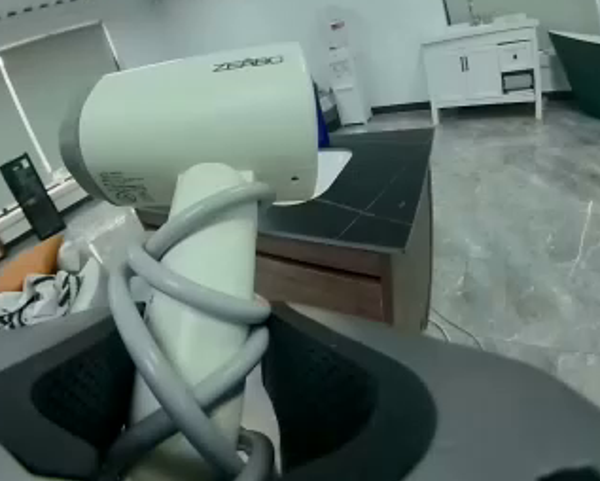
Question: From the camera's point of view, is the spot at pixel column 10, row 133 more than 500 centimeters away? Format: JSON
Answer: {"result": false}

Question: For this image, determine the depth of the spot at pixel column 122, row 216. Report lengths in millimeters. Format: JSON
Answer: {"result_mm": 2600}

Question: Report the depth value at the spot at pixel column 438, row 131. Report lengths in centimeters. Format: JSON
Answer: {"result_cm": 239.1}

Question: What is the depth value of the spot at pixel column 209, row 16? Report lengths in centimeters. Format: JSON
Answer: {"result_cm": 305.6}

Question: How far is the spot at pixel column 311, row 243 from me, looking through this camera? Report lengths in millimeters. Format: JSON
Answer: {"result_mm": 466}

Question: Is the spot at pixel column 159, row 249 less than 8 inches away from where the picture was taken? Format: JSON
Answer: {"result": true}

